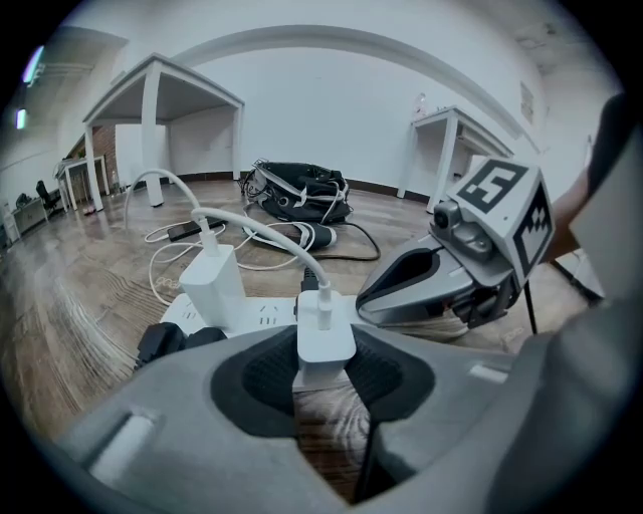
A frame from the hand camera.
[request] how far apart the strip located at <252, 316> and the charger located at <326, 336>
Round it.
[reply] About 0.08 m.
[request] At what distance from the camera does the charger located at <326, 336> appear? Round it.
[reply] About 0.09 m.
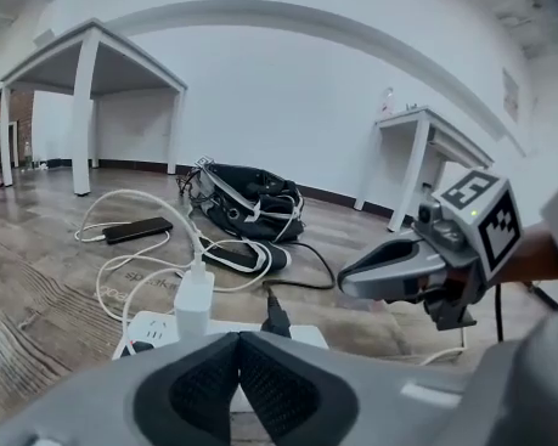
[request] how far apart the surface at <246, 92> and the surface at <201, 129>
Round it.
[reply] About 0.45 m.
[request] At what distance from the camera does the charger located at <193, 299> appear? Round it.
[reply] About 0.12 m.
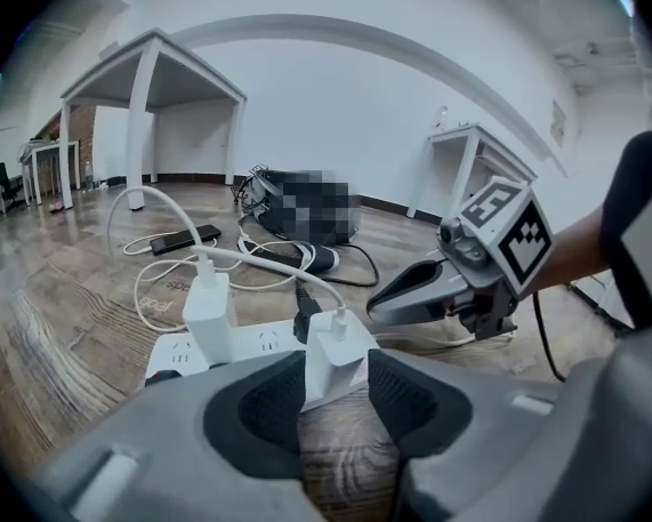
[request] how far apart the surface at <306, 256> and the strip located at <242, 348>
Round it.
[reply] About 0.18 m.
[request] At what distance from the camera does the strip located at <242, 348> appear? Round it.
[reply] About 0.14 m.
